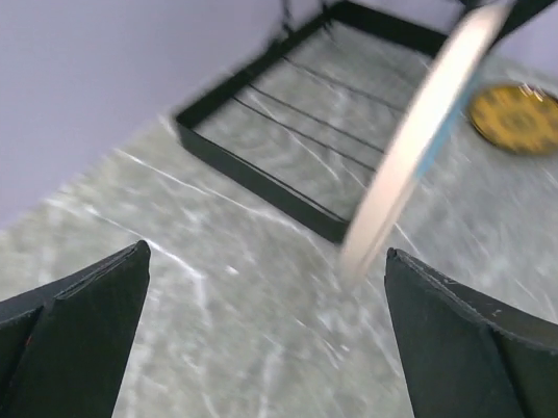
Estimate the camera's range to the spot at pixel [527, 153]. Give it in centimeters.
57.7
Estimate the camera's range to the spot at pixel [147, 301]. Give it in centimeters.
48.0
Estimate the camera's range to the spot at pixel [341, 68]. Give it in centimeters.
69.8
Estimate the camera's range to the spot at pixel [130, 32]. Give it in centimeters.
55.4
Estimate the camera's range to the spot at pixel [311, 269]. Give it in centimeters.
49.1
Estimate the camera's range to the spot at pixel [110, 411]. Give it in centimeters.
12.0
